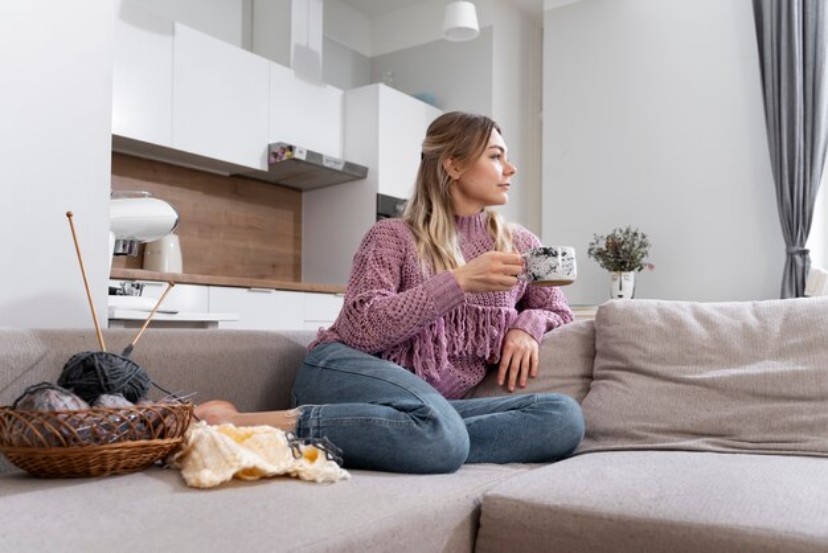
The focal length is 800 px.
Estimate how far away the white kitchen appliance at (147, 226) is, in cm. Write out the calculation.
Endpoints: (109, 221), (178, 221)
Physical span ~ 17.8 cm
Span in the image = 178 - 109 = 69 px
Depth = focal length * physical span / span in the image = 800 * 17.8 / 69 = 206.4 cm
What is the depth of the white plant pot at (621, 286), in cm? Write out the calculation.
Endpoints: (623, 271), (623, 298)
Physical span ~ 15.3 cm
Span in the image = 298 - 271 = 27 px
Depth = focal length * physical span / span in the image = 800 * 15.3 / 27 = 453.3 cm
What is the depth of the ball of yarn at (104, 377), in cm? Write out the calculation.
Endpoints: (57, 382), (151, 383)
Physical span ~ 16.0 cm
Span in the image = sqrt((151 - 57)**2 + (383 - 382)**2) = 94 px
Depth = focal length * physical span / span in the image = 800 * 16.0 / 94 = 136.2 cm
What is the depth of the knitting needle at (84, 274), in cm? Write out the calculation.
Endpoints: (68, 210), (104, 351)
Physical span ~ 26.9 cm
Span in the image = sqrt((104 - 68)**2 + (351 - 210)**2) = 146 px
Depth = focal length * physical span / span in the image = 800 * 26.9 / 146 = 147.4 cm
